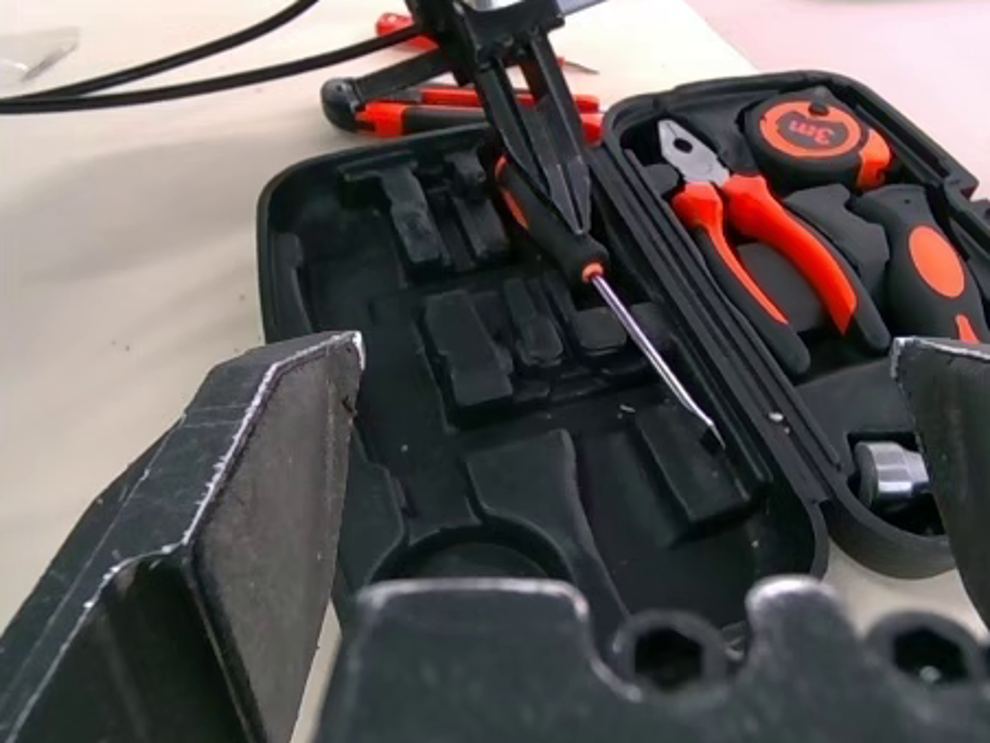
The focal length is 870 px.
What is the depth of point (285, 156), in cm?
40.5
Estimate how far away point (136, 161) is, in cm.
39.8
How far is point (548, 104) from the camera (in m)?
0.332
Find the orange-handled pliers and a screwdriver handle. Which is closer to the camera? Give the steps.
Orange-handled pliers: at (717, 198), depth ≈ 34.8 cm
Screwdriver handle: at (936, 296), depth ≈ 31.5 cm
Depths: 31.5 < 34.8
Closer: screwdriver handle
